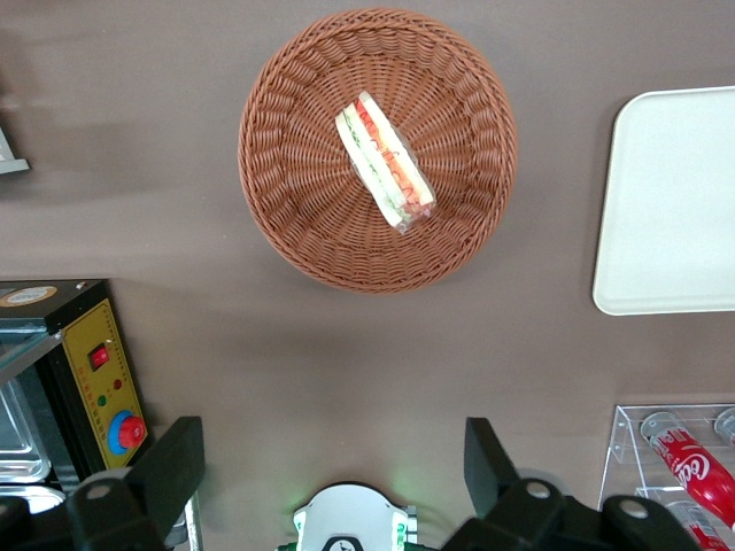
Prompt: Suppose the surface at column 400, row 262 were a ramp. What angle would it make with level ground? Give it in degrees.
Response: 53

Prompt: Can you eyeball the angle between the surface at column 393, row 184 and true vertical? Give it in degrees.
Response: 49

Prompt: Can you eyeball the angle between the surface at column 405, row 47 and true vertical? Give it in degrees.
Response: 27

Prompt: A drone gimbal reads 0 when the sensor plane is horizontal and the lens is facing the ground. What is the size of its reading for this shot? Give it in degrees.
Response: 22

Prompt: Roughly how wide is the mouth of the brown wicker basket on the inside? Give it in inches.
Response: 11

